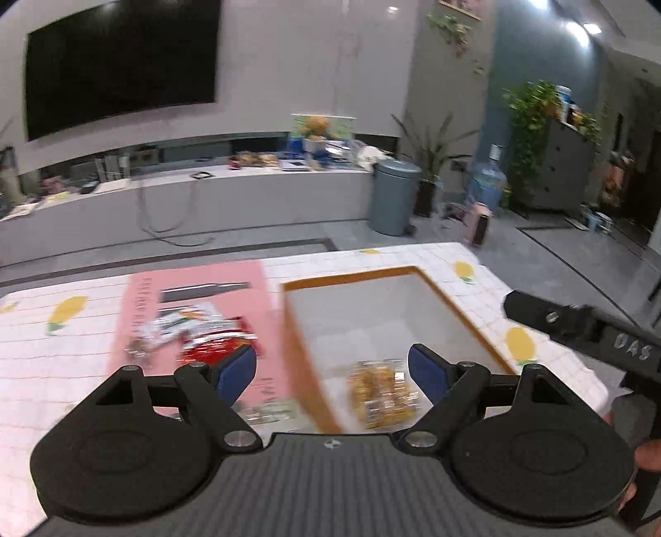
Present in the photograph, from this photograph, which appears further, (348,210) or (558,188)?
(558,188)

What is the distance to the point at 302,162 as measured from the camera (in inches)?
66.51

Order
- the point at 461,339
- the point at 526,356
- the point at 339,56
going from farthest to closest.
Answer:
1. the point at 339,56
2. the point at 526,356
3. the point at 461,339

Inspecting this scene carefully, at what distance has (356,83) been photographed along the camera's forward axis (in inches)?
62.95

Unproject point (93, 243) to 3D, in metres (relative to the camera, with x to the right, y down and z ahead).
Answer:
(-1.290, -0.171, 1.307)

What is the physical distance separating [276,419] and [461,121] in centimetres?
229.8

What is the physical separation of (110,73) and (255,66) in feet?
2.63

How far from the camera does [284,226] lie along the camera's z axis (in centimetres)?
169.9

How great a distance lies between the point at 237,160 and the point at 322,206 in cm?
56.5

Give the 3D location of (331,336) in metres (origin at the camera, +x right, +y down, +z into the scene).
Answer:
(0.000, 0.096, 0.472)

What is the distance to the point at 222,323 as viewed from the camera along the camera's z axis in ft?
1.52

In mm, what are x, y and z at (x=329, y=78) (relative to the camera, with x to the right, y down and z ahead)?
(-11, -1137, 1534)

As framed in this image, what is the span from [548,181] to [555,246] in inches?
26.48

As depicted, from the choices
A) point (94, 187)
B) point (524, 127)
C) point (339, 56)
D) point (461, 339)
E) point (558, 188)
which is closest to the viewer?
point (461, 339)

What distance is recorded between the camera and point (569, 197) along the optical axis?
237.7 cm

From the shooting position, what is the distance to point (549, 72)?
1820 mm

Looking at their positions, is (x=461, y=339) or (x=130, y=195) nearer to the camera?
(x=461, y=339)

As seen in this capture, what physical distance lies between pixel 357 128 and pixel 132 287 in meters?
1.67

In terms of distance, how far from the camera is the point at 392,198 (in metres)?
1.61

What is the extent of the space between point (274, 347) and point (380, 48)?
1.86m

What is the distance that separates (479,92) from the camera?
1.82m

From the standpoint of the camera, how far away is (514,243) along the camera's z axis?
6.089 feet

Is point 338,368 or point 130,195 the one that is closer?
point 338,368
